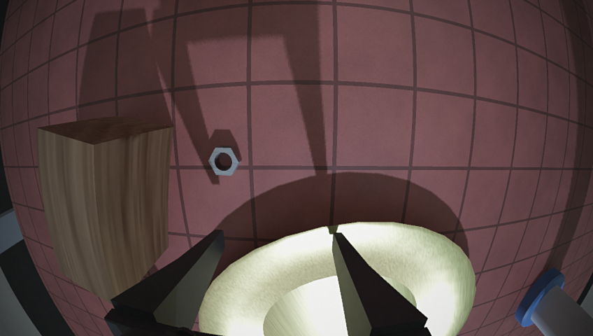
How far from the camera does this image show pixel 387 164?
142 millimetres

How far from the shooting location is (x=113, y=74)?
0.422ft

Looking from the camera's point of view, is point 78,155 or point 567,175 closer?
point 78,155

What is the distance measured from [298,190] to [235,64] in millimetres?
84

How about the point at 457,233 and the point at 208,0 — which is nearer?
the point at 208,0

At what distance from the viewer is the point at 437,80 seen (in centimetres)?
12.8

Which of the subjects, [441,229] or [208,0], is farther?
[441,229]

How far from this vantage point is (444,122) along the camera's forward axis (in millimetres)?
134

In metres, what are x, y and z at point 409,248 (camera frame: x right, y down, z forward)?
(0.073, 0.051, 0.139)

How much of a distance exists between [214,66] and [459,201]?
18.6cm

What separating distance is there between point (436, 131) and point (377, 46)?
0.06 m

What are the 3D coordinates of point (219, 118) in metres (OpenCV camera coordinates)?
(-0.046, -0.029, 0.136)

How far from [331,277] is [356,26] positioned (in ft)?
0.54

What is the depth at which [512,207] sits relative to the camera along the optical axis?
0.15 meters

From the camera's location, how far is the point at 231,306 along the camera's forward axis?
6.11 inches

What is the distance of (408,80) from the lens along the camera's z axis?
129 millimetres

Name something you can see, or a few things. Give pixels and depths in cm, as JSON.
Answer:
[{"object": "block", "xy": [105, 199], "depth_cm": 8.3}, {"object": "nut", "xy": [217, 162], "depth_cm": 13.8}]

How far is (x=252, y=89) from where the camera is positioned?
132 mm
